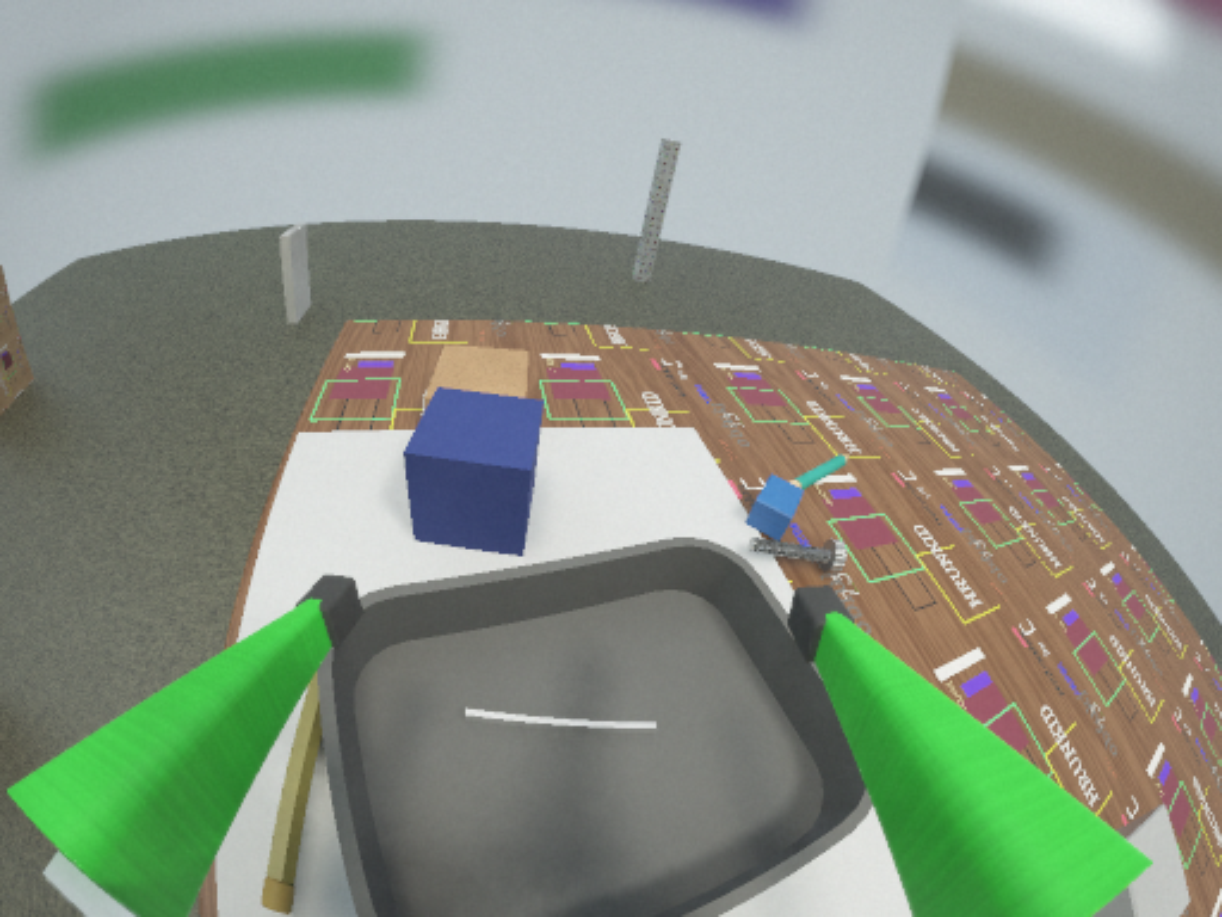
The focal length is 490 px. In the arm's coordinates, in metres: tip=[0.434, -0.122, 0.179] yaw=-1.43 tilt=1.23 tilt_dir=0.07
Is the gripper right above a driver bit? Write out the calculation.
Driver bit: pixel (559, 722)
Where the gripper would land if lowered straight down: (542, 734)
Gap right in the image: about 0.006 m
Gap up in the image: about 0.004 m
Image right, in the arm's axes = (cos(yaw), sin(yaw)) = (cos(-1.43), sin(-1.43)) = (0.140, -0.990)
Image up, in the arm's axes = (-sin(yaw), cos(yaw)) = (0.990, 0.140)
Move = gap right * image right + gap up * image up = 0.006 * (0.140, -0.990) + 0.004 * (0.990, 0.140) = (0.005, -0.005) m
Target = tip + move = (0.434, -0.122) + (0.005, -0.005) = (0.439, -0.127) m
Length of the move = sqrt(0.005^2 + (-0.005)^2) = 0.007 m
Lined up (within 0.02 m)? 0.007 < 0.02, so yes
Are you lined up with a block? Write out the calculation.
Block: pixel (473, 471)
Where the gripper would land if lowered straight down: (542, 734)
Gap right in the image: about -0.040 m
Gap up in the image: about 0.087 m
Image right, in the arm's axes = (cos(yaw), sin(yaw)) = (cos(-1.43), sin(-1.43)) = (0.140, -0.990)
Image up, in the arm's axes = (-sin(yaw), cos(yaw)) = (0.990, 0.140)
Move = gap right * image right + gap up * image up = -0.040 * (0.140, -0.990) + 0.087 * (0.990, 0.140) = (0.081, 0.052) m
Target = tip + move = (0.434, -0.122) + (0.081, 0.052) = (0.515, -0.070) m
Length of the move = sqrt(0.081^2 + 0.052^2) = 0.096 m
Lined up (within 0.02 m)? 0.096 >= 0.02, so no
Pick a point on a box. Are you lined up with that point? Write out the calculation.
Box: pixel (480, 371)
Where the gripper would land if lowered straight down: (542, 734)
Gap right in the image: about -0.064 m
Gap up in the image: about 0.207 m
Image right, in the arm's axes = (cos(yaw), sin(yaw)) = (cos(-1.43), sin(-1.43)) = (0.140, -0.990)
Image up, in the arm's axes = (-sin(yaw), cos(yaw)) = (0.990, 0.140)
Move = gap right * image right + gap up * image up = -0.064 * (0.140, -0.990) + 0.207 * (0.990, 0.140) = (0.196, 0.092) m
Target = tip + move = (0.434, -0.122) + (0.196, 0.092) = (0.630, -0.030) m
Length of the move = sqrt(0.196^2 + 0.092^2) = 0.217 m
Lined up (within 0.02 m)? 0.217 >= 0.02, so no
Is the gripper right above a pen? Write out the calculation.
Pen: pixel (822, 471)
Where the gripper would land if lowered straight down: (542, 734)
Gap right in the image: about 0.171 m
Gap up in the image: about 0.184 m
Image right, in the arm's axes = (cos(yaw), sin(yaw)) = (cos(-1.43), sin(-1.43)) = (0.140, -0.990)
Image up, in the arm's axes = (-sin(yaw), cos(yaw)) = (0.990, 0.140)
Move = gap right * image right + gap up * image up = 0.171 * (0.140, -0.990) + 0.184 * (0.990, 0.140) = (0.206, -0.144) m
Target = tip + move = (0.434, -0.122) + (0.206, -0.144) = (0.640, -0.266) m
Length of the move = sqrt(0.206^2 + (-0.144)^2) = 0.251 m
Lined up (within 0.02 m)? 0.251 >= 0.02, so no
